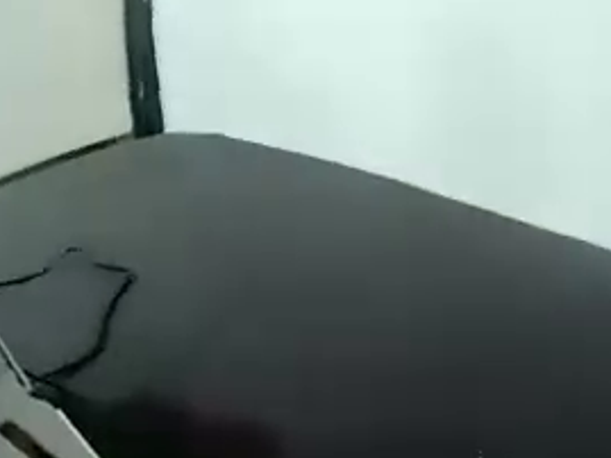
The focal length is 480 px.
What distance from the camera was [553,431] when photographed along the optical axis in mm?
153

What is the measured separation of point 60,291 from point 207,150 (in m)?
0.337

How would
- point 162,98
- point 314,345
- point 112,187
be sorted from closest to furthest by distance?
point 314,345, point 112,187, point 162,98

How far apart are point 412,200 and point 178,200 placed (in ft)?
0.685

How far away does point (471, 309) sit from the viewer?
238 millimetres

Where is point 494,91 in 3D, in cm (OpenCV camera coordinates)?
(13.7, -11.2, 33.9)

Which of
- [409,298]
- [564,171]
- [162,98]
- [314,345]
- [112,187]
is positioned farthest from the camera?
[162,98]

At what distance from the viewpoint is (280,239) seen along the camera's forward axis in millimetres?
335

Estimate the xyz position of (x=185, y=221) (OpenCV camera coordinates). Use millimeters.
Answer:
(-99, -10, 384)

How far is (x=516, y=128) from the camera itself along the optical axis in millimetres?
333

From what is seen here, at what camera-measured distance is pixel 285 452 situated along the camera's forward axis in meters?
0.161

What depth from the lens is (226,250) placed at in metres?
0.326

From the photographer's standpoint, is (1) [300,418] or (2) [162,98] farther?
(2) [162,98]

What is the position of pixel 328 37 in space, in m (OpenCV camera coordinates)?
(0.014, -0.196, 0.457)

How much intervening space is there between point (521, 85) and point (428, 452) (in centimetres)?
27.9

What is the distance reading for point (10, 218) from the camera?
476mm

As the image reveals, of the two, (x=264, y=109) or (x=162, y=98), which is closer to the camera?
(x=264, y=109)

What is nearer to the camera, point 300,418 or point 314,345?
point 300,418

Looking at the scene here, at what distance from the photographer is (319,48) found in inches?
18.57

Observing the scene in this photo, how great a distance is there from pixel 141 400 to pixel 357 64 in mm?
357

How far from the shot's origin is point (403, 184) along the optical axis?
16.72 inches

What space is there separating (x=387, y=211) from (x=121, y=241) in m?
0.210

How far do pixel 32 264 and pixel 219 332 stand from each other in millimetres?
212
